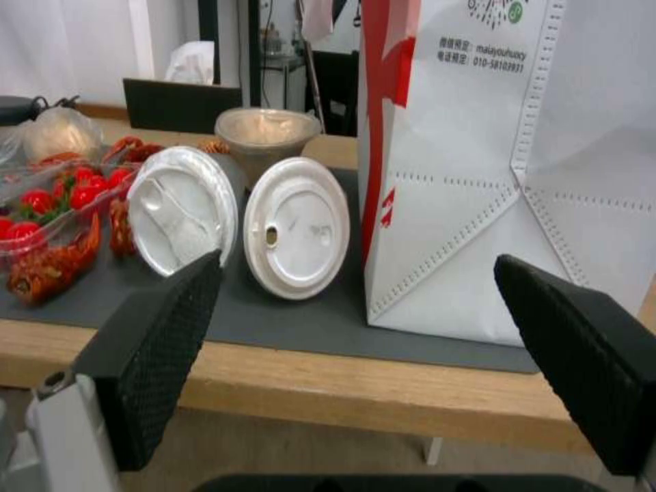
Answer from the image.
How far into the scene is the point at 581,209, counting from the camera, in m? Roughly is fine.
The depth is 0.24 m.
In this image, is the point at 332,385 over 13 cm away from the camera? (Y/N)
Y
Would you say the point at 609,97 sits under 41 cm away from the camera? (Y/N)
Y
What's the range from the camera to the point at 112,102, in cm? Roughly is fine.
83 cm or so.
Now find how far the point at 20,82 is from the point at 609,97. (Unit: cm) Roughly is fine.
121 cm
